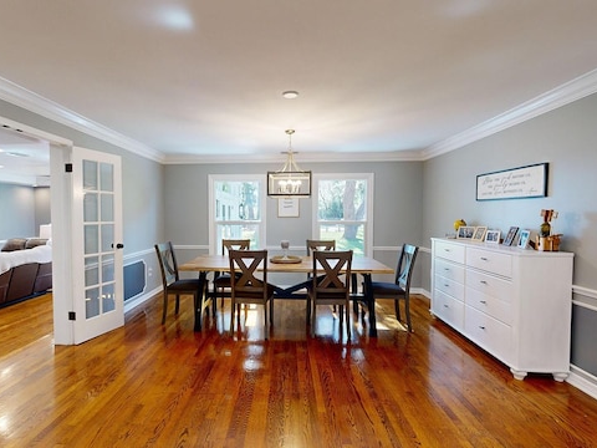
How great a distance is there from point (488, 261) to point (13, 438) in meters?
3.86

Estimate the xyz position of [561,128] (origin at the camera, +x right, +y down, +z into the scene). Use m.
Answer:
(2.18, -0.80, 3.03)

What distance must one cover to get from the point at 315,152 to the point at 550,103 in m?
2.98

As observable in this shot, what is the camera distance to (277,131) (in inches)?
155

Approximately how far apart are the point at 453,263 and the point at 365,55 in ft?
8.67

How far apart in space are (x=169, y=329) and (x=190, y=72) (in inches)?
109

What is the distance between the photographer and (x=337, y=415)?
2.26 meters

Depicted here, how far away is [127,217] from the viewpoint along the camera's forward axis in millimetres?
4348

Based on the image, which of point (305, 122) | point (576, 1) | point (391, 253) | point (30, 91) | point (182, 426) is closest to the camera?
point (576, 1)

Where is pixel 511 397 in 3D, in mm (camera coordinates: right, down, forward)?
(1550, 1279, 2623)

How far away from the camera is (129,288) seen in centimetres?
439

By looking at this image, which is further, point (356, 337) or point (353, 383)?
point (356, 337)

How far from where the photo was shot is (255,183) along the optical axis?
5.66m

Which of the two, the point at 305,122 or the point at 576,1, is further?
the point at 305,122

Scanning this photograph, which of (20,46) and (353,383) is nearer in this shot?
(20,46)

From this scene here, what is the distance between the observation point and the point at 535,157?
3.30 meters

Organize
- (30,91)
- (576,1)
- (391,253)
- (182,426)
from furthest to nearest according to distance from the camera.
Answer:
(391,253)
(30,91)
(182,426)
(576,1)

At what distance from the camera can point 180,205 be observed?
5614mm

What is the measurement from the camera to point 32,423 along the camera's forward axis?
1968mm

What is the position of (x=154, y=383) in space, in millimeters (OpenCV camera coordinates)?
(-1150, 1268, 2519)

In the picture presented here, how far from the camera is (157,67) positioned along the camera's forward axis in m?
2.18

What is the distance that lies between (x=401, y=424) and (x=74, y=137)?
3894 millimetres

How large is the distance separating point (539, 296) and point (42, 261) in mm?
6201
